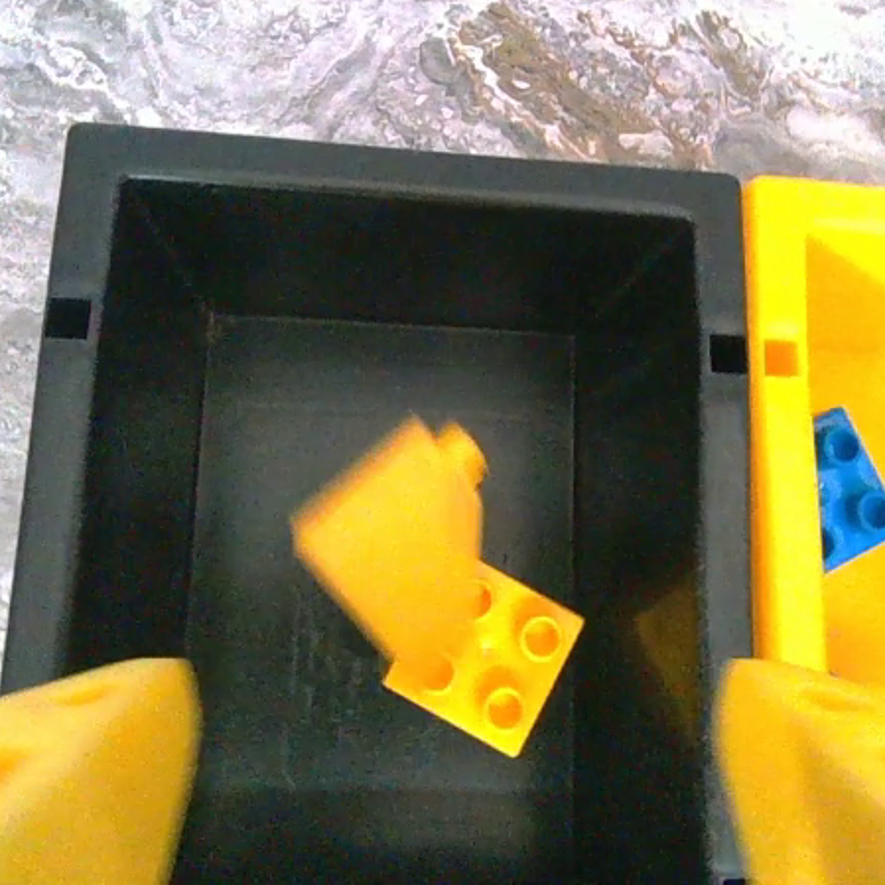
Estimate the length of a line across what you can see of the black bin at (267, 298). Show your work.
Physical size ≈ 11.7 cm
Opposite edges: (24, 499), (745, 531)
Size in the image = √((745 - 24)² + (531 - 499)²) = 722 px
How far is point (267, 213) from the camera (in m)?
0.141
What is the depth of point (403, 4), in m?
0.227
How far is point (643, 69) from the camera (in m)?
0.233
